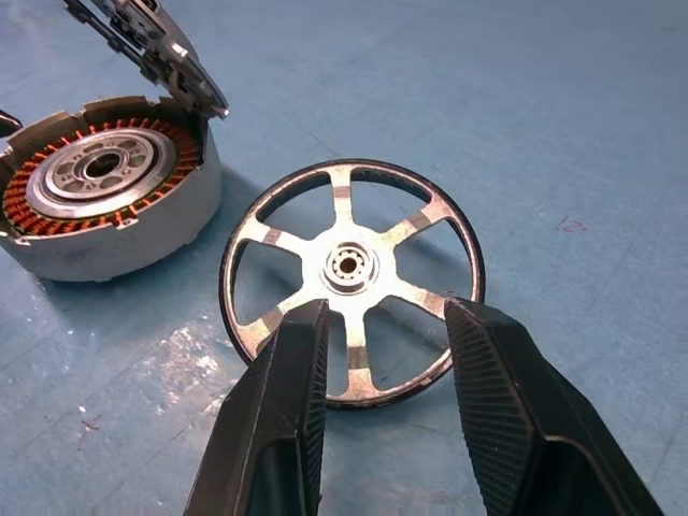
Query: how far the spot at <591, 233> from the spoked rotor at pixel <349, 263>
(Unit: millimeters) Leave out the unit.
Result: 128
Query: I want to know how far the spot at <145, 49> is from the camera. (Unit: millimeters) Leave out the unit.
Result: 174
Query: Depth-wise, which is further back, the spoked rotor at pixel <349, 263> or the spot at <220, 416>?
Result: spoked rotor at pixel <349, 263>
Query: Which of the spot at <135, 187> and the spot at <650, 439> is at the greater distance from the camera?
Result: spot at <135, 187>
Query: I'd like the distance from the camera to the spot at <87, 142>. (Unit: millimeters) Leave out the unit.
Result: 194
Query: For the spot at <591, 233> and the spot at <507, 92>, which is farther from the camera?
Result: spot at <507, 92>
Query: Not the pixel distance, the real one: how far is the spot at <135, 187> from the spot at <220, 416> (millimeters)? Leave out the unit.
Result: 138
